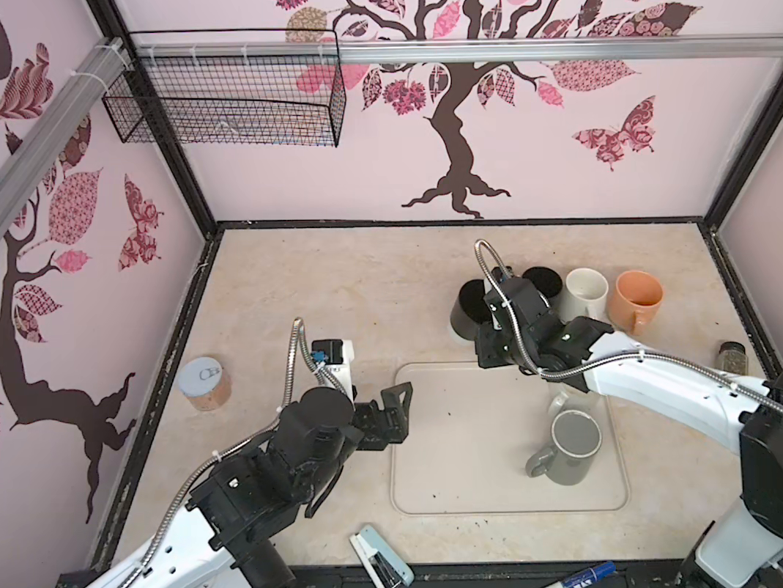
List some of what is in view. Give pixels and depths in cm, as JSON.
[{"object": "peach orange mug", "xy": [635, 306], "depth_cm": 98.6}, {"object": "white ribbed-bottom mug", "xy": [585, 293], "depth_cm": 107.7}, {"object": "cream beige mug", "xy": [575, 410], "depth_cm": 81.9}, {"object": "white teal stapler", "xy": [387, 571], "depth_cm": 75.9}, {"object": "horizontal aluminium rail", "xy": [513, 49], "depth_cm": 95.4}, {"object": "grey mug", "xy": [576, 437], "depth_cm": 79.3}]
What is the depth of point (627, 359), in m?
0.57
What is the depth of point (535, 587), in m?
0.76
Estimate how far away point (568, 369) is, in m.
0.62
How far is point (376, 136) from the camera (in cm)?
111.1
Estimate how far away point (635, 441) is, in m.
0.89
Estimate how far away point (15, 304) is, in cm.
70.6
